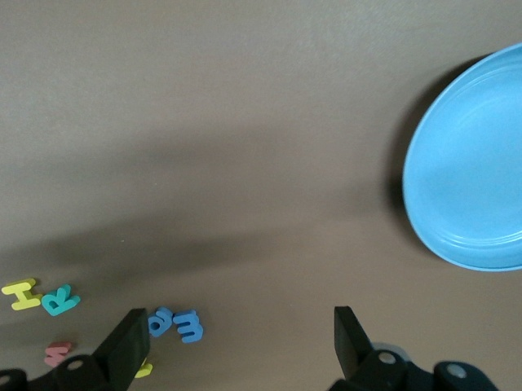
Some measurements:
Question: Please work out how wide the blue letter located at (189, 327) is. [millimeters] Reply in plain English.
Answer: Somewhere near 27mm.

